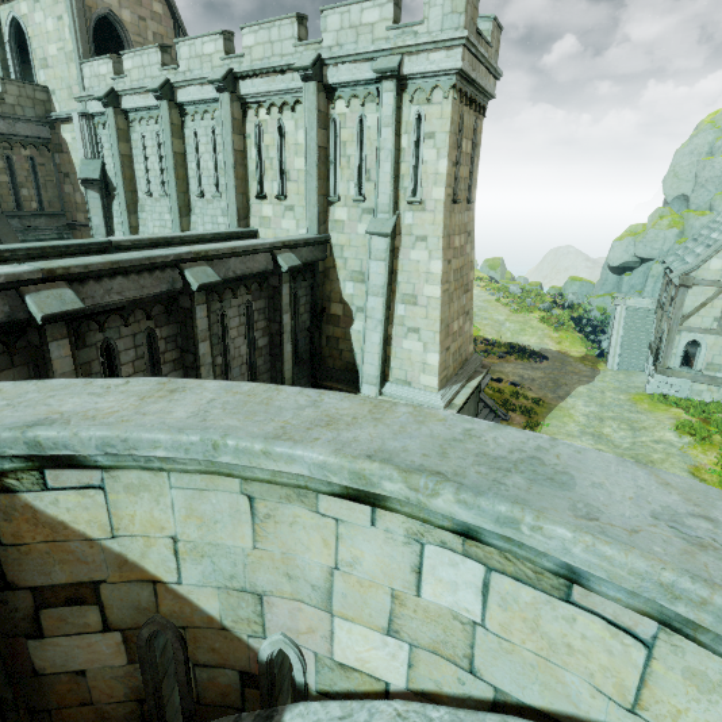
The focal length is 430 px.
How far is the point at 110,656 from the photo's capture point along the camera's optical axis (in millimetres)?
3421

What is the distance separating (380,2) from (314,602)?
1435 cm

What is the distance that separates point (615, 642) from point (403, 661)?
1352 millimetres

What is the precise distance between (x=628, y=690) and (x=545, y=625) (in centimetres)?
40

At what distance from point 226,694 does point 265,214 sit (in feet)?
48.9

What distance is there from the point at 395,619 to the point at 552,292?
52.6 m

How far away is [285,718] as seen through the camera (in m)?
3.08

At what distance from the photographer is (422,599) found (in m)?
2.67

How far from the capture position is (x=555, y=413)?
2529 centimetres

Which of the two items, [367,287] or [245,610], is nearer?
[245,610]

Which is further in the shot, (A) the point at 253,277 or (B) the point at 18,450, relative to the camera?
(A) the point at 253,277

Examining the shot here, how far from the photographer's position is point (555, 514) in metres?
2.04

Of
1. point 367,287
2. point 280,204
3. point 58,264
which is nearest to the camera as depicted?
point 58,264

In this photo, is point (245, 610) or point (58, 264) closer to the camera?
point (245, 610)

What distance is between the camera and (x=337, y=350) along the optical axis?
618 inches

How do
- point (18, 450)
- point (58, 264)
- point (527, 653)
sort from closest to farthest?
1. point (527, 653)
2. point (18, 450)
3. point (58, 264)

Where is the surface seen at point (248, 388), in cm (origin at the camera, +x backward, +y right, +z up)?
(-320, -84, -19)

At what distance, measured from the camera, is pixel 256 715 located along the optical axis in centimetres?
323

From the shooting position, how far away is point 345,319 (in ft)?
49.9

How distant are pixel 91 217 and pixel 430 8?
56.2 ft

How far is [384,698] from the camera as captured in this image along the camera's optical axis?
3.08 m

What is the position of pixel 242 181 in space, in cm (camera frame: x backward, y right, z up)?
(-1568, -443, 672)

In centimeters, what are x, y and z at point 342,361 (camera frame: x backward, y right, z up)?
(-1569, -68, 2)
